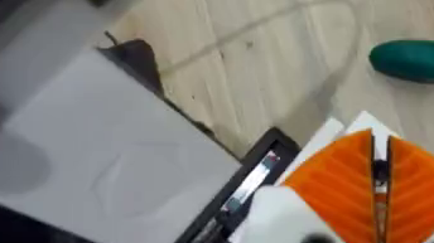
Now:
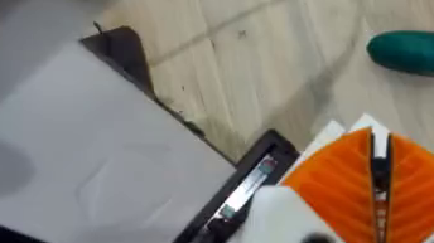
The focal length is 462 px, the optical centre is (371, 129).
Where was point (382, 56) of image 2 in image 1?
[383, 64]
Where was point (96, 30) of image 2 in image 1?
[111, 43]
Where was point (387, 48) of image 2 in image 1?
[388, 57]
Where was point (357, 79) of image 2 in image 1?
[360, 87]
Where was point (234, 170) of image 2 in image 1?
[239, 166]
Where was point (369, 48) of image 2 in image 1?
[370, 57]
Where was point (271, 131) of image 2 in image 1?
[274, 128]
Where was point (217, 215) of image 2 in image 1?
[224, 208]
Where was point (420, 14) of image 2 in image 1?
[420, 24]
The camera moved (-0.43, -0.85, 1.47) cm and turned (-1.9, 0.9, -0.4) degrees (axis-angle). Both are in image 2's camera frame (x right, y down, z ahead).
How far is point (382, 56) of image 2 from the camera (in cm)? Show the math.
Same point in image 1: (383, 64)
Lens distortion: small
With the camera's turn undone = (383, 64) rotated by (1.9, -0.9, 0.4) degrees = (376, 48)
Shift in y = 48 - 56 = -8 px, too small to triangulate
Depth by eye ~ 39.5 cm
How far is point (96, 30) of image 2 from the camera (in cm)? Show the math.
Same point in image 1: (111, 43)
Lens distortion: small
With the camera's turn undone = (111, 43) rotated by (1.9, -0.9, 0.4) degrees = (100, 24)
Shift in y = 24 - 30 = -6 px, too small to triangulate
Depth by eye ~ 42.0 cm
